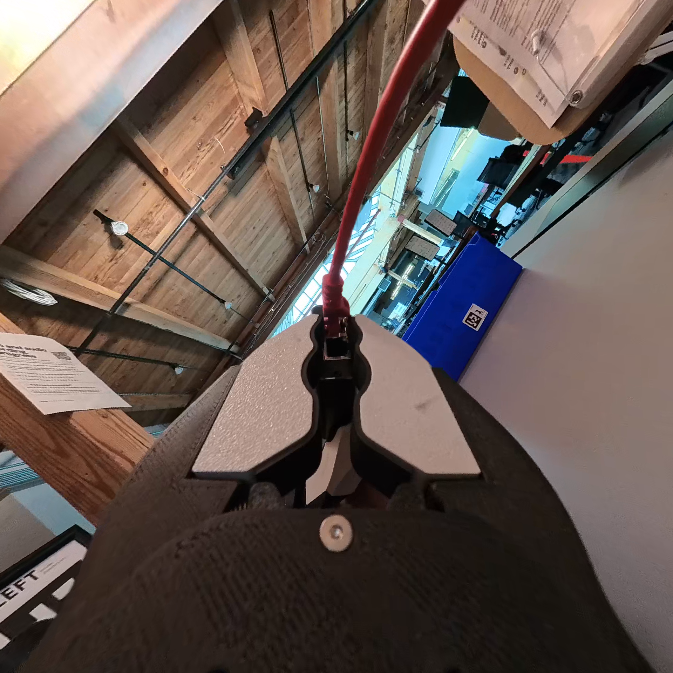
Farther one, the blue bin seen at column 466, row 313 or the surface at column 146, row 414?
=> The farther one is the surface at column 146, row 414.
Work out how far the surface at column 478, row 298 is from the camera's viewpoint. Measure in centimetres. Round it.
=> It's 48 cm away.
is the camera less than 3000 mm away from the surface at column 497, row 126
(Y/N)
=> Y
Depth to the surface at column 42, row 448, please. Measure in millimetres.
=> I'd say 761 mm.
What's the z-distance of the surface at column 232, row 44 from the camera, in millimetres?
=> I'd estimate 2405 mm.
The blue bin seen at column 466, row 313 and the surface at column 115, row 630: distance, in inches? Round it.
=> I get 20 in.
